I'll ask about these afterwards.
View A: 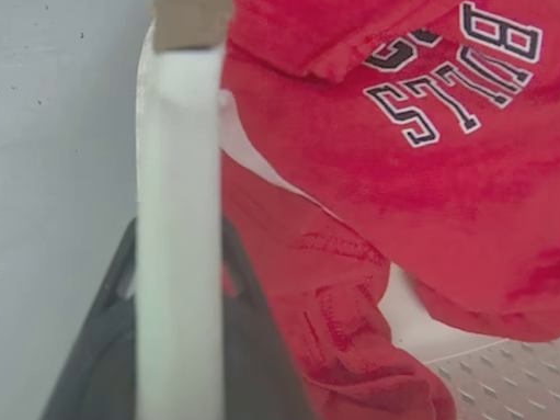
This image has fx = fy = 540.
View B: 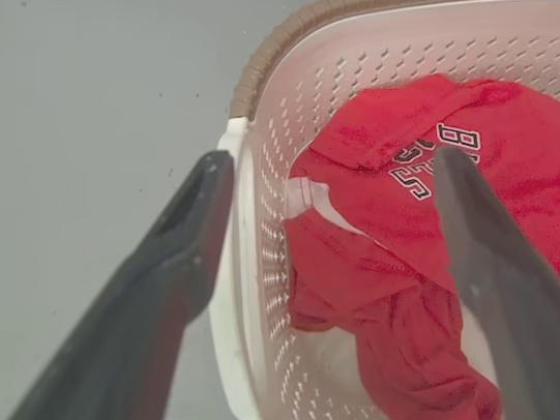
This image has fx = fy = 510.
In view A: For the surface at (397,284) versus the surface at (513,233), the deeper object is the surface at (397,284).
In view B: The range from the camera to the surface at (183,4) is 41 cm.
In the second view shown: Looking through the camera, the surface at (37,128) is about 40 cm away.
